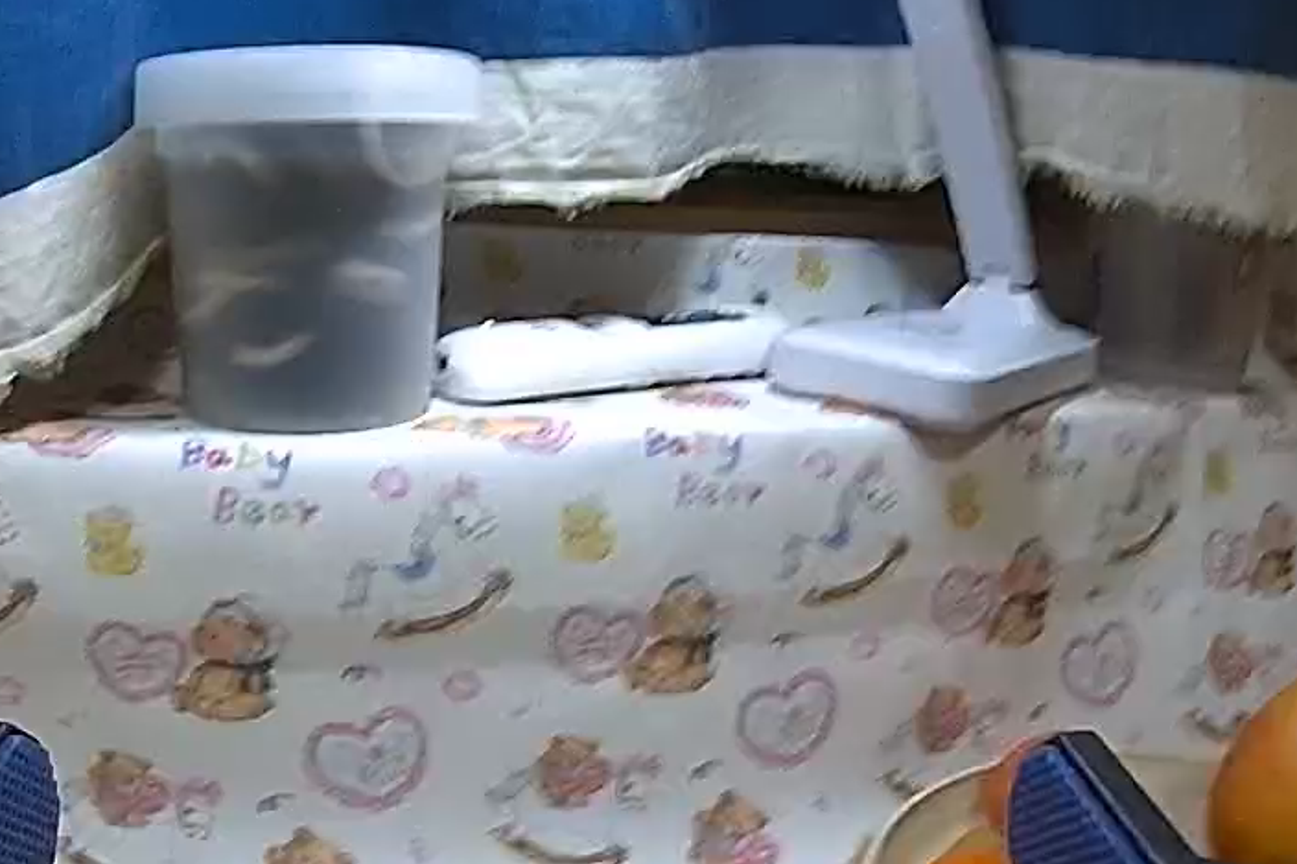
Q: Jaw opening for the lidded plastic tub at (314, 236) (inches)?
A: 3
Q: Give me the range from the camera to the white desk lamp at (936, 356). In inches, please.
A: 14
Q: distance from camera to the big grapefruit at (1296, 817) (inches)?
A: 9
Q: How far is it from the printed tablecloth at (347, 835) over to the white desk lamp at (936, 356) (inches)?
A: 9
